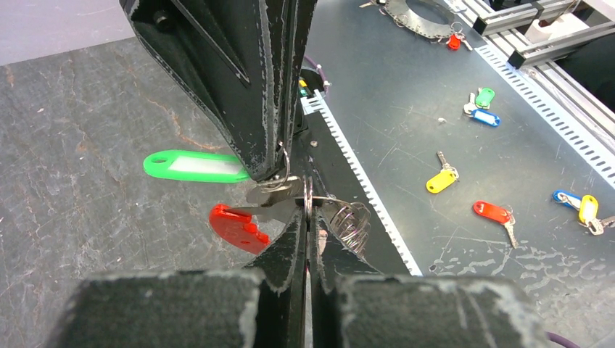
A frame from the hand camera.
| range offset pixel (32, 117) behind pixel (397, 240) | 4.0 inches |
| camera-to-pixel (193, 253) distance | 16.1 inches |
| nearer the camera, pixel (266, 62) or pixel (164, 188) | Pixel (266, 62) |
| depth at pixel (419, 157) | 19.2 inches |
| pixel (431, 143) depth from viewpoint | 19.8 inches |
